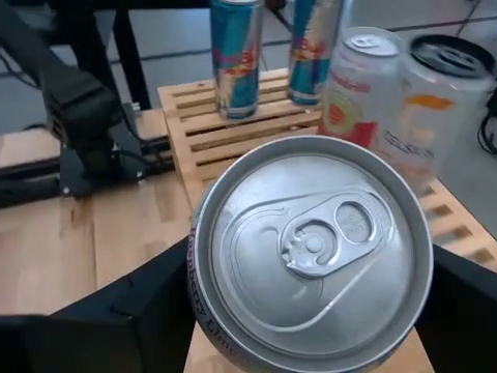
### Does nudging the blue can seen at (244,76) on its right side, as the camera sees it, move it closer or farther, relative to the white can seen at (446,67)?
farther

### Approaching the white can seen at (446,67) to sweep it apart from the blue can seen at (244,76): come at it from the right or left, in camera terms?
left

